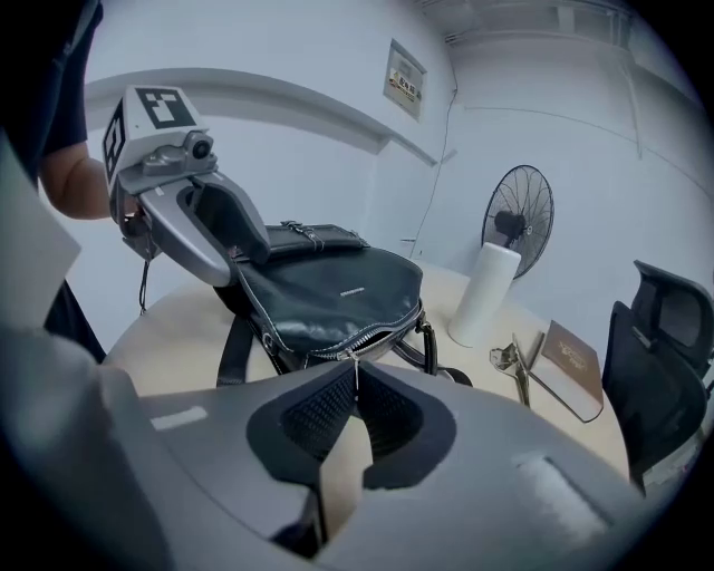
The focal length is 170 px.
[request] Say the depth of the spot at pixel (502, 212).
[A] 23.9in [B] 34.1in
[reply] B
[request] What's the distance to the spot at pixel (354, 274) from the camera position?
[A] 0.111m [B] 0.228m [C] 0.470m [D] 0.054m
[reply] B
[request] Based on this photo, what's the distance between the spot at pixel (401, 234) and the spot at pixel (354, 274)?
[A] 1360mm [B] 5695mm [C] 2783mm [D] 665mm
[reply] A
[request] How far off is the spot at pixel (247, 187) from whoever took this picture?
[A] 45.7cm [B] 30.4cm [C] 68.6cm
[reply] C
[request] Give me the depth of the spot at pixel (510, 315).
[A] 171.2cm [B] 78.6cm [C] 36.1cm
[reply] C
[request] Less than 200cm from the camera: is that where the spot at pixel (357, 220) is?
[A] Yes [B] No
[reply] A
